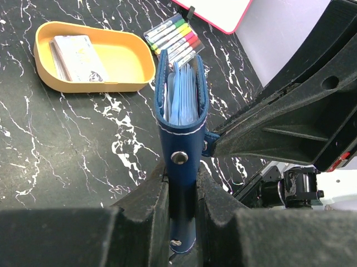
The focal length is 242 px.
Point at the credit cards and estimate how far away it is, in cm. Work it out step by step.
Position in the image: (79, 58)
Opposite edges: (54, 59), (99, 58)
Size in pixels = sqrt((99 - 54)**2 + (59 - 58)**2) = 45 px
Real size ~ 6.7 cm
Depth = focal length * real size / size in pixels = 242 * 6.7 / 45 = 36.0 cm
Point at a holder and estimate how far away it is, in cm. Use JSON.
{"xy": [180, 128], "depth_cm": 8.8}
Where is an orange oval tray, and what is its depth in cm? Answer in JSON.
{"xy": [94, 86], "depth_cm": 37.4}
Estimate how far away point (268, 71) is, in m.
0.762
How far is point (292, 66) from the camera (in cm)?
15.5
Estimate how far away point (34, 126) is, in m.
0.336
